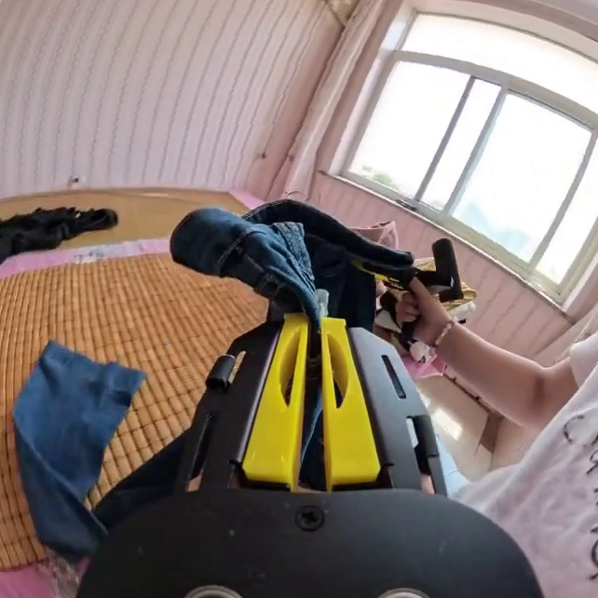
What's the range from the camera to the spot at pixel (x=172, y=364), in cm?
68.9 cm.
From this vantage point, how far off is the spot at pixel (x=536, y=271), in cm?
148.1 cm.
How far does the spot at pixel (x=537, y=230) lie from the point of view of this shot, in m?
1.419 m.
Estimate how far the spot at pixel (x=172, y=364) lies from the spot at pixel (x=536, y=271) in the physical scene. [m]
2.338 m.
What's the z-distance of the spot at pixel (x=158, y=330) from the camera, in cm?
77.3 cm.
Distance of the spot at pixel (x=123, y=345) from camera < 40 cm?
No.
